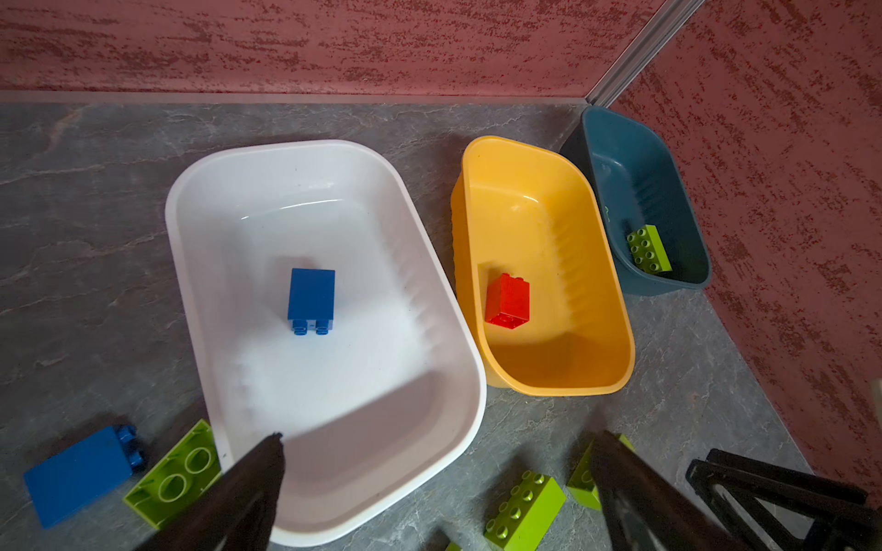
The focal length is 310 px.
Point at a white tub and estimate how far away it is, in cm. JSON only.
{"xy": [372, 395], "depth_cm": 25.4}
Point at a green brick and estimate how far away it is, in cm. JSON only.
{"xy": [528, 513], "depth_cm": 23.5}
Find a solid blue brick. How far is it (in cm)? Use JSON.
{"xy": [78, 475], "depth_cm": 17.5}
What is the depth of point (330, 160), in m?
0.266
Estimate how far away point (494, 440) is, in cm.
27.9
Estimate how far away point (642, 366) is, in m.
0.372
